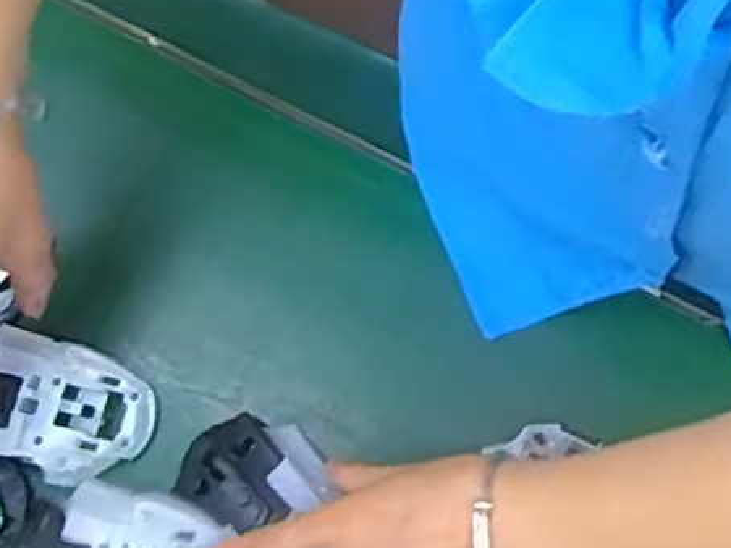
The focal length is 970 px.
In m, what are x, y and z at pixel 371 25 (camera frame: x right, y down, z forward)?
(0.004, -0.162, 0.634)

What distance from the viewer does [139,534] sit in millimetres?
447

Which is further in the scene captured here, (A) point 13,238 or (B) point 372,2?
(B) point 372,2

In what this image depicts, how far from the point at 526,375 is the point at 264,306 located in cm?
14.9

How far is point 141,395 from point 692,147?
32.4 cm

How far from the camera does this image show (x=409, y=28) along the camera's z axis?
51.3cm

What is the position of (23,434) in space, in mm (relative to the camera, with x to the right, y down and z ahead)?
(-163, 76, 482)

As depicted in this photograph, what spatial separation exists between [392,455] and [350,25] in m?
0.29

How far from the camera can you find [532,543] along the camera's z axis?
0.38 m

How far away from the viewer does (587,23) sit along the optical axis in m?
0.21

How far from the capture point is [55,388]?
48.7 cm

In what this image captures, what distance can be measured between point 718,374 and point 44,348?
0.34 m

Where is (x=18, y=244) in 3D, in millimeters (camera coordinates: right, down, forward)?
(-154, -13, 450)

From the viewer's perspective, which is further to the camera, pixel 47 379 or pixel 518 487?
pixel 47 379

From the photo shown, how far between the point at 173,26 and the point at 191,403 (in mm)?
222

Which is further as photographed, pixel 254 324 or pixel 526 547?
pixel 254 324

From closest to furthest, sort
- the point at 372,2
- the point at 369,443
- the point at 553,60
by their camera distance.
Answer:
the point at 553,60 → the point at 369,443 → the point at 372,2

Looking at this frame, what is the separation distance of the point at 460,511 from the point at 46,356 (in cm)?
22.6

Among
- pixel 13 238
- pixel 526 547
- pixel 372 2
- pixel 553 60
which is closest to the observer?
pixel 553 60

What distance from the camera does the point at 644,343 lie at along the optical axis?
19.46 inches

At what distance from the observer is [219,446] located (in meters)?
0.49

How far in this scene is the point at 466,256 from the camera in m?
0.50

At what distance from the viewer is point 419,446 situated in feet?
1.60
